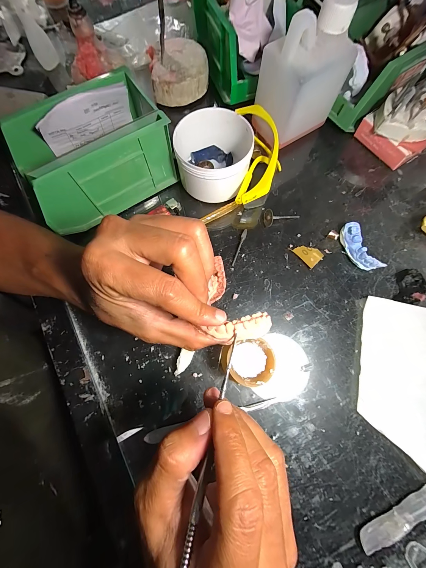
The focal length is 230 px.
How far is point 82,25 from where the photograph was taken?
0.867ft

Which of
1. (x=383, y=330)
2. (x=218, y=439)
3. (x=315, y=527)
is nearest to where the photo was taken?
(x=218, y=439)

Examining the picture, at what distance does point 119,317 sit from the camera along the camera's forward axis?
162mm

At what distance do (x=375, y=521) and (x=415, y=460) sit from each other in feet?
0.218

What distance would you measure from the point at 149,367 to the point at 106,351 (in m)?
0.053

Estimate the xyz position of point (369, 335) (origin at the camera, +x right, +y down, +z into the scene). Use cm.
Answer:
(17.5, 5.8, 25.5)

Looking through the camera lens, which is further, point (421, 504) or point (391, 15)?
point (391, 15)

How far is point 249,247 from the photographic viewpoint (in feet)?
0.946

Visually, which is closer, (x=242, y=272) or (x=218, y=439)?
(x=218, y=439)

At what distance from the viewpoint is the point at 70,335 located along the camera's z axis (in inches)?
10.28

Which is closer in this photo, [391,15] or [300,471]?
[300,471]

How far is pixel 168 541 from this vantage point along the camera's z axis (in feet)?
0.393

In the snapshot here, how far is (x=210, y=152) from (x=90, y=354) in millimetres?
302

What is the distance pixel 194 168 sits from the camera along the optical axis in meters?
0.252

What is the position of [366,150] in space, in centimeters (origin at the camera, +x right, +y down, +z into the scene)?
(22.1, -19.2, 33.0)

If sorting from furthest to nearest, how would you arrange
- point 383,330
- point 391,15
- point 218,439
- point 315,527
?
1. point 391,15
2. point 383,330
3. point 315,527
4. point 218,439

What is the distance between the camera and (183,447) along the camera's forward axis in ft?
0.402

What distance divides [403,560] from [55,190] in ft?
1.632

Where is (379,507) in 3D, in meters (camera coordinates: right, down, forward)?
(0.157, 0.211, 0.216)

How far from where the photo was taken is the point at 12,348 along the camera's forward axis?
25.1cm

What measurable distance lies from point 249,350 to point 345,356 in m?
0.118

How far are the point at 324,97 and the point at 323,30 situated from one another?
0.060m

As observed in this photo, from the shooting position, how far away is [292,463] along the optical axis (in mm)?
223
